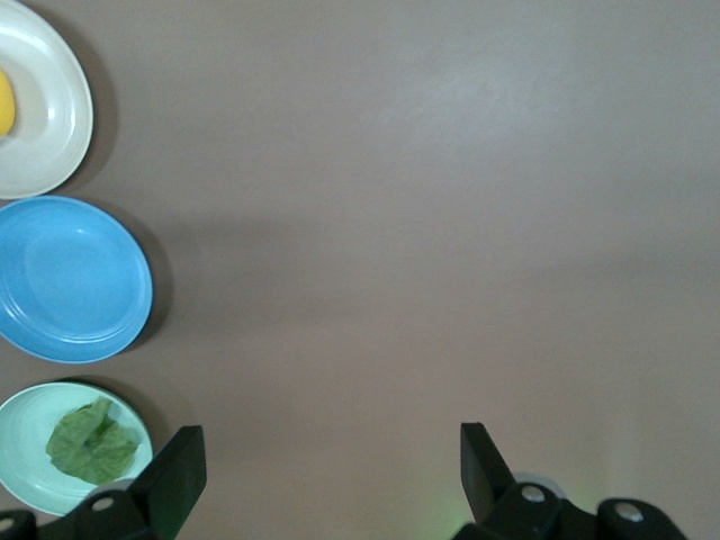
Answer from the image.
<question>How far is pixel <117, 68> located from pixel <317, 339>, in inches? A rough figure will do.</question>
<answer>15 inches</answer>
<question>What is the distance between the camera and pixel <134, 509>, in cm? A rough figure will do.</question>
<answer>10 centimetres</answer>
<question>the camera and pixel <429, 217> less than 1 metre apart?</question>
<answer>Yep</answer>
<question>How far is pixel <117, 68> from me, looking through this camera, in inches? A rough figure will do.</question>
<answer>18 inches</answer>
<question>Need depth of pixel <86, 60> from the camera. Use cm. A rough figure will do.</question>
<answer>46 centimetres</answer>
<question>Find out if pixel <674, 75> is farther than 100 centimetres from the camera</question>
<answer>Nope</answer>
